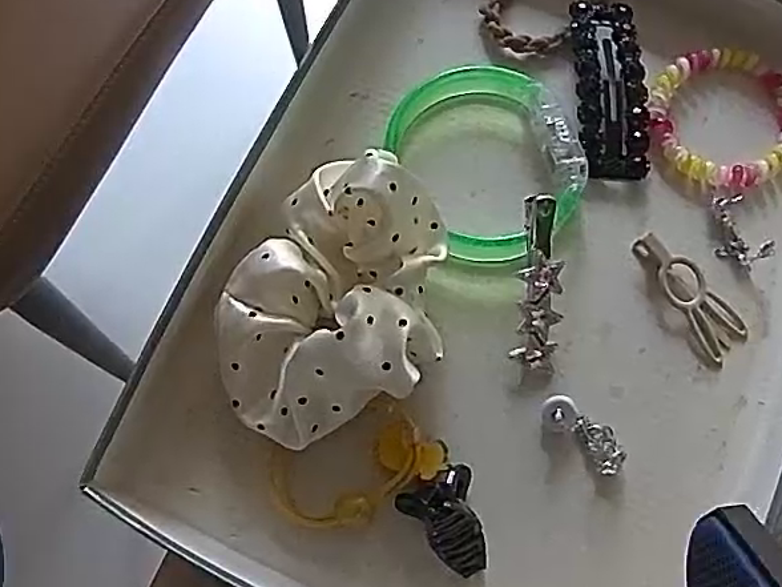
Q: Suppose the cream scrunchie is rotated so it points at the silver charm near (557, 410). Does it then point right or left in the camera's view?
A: right
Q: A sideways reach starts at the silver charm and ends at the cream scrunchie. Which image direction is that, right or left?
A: left
